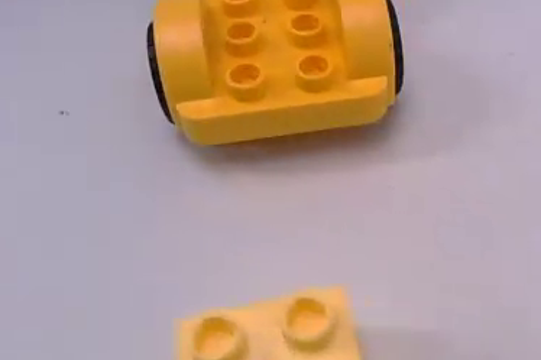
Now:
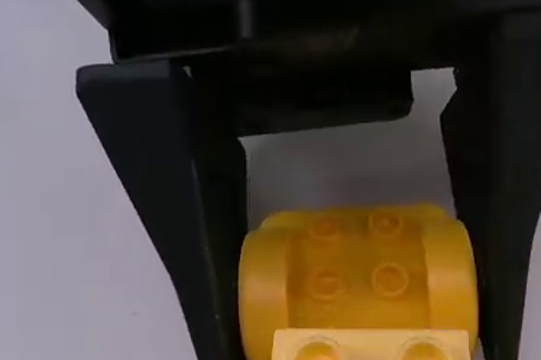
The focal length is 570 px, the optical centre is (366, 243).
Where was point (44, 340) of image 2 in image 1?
[5, 25]
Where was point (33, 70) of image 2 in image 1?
out of view
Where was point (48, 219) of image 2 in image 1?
out of view
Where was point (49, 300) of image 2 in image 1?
[13, 2]
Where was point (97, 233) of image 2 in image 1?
out of view
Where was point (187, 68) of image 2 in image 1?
out of view
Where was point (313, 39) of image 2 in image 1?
out of view
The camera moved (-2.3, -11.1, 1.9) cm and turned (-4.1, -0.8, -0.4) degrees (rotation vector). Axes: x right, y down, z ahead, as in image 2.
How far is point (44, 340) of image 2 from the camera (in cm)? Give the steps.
In image 1: (5, 25)
Lens distortion: small
With the camera's turn undone = (5, 25) rotated by (4.1, 0.8, 0.4) degrees = (7, -24)
Disparity in y = -24 - 340 = -364 px
Pixels from centre = -24 - 243 = -267 px
Depth = (focal length * move down - pixels from centre * move ahead) / disparity = (570 * (-11.1) - (-267) * 1.9) / (-364) = (-6327 - (-507.3)) / (-364) = -5819.7 / (-364) = 16.0 cm
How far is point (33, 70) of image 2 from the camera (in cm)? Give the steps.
In image 1: out of view, so can't triangulate
Estimated depth ~ 20.5 cm
